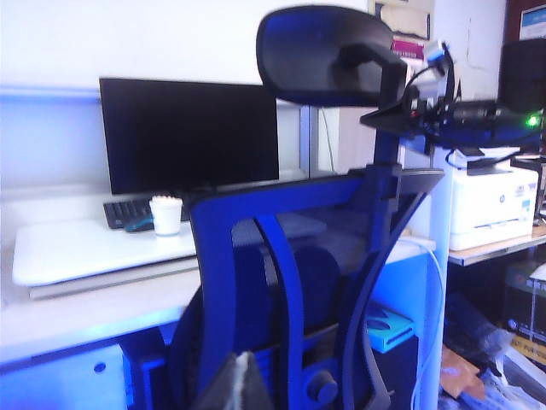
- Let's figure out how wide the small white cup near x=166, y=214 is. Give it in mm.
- 68 millimeters
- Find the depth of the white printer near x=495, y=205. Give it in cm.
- 127.2 centimeters
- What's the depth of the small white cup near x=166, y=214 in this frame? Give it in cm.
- 93.2 centimeters
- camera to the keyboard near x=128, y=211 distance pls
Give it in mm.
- 1110 millimeters
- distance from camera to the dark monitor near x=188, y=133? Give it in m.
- 1.214 meters
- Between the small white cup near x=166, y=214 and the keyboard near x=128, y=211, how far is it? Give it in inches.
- 9.5 inches
